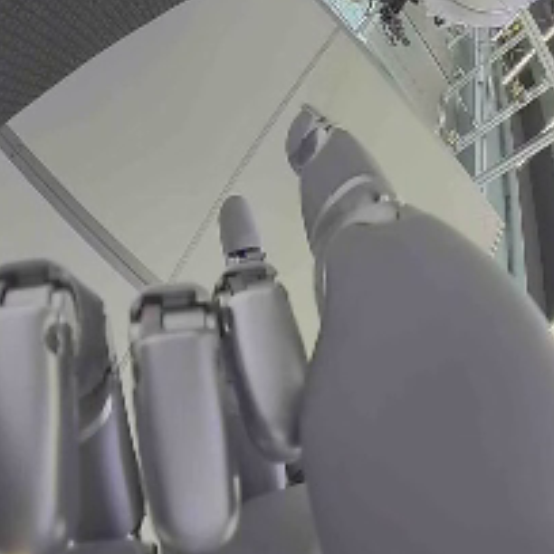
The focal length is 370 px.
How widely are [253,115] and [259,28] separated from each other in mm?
241

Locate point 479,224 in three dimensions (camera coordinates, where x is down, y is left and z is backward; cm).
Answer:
(-18.5, -87.7, -143.0)

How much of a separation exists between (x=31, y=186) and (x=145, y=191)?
291mm

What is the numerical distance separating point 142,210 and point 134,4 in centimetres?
63.3

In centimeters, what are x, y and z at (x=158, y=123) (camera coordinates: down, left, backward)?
(-32.7, 32.9, -95.4)

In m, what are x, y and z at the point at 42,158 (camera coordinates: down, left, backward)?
(-0.210, 0.556, -0.764)

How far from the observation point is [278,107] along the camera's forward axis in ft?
3.93

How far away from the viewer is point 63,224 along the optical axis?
791 mm

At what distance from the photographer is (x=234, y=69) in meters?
1.08

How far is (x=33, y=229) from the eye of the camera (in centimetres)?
75.1

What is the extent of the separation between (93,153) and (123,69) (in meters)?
0.20

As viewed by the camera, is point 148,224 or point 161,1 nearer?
point 161,1

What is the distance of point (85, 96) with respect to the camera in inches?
32.33

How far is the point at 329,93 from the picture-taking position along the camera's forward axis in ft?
4.23

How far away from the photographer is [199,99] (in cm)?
102.5

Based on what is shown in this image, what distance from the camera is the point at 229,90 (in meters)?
1.08

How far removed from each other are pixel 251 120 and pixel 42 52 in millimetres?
932

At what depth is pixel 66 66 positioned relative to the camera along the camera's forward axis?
30.3 centimetres

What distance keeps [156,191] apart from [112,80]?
0.26 m
